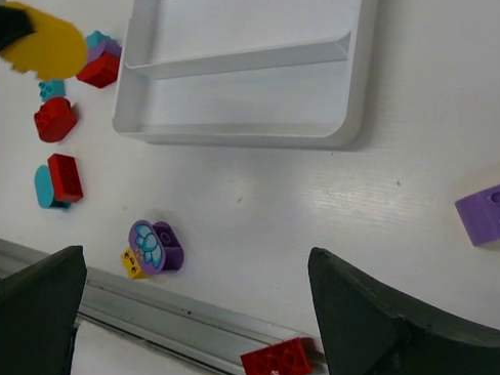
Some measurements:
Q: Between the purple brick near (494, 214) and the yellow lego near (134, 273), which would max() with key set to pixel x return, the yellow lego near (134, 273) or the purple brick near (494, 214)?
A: the purple brick
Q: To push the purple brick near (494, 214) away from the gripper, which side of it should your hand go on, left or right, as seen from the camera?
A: left
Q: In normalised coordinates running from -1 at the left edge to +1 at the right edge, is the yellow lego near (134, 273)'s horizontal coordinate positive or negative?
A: negative
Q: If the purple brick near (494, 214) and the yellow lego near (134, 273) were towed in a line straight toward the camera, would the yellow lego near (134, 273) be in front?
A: no
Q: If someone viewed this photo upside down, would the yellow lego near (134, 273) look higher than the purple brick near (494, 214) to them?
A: yes
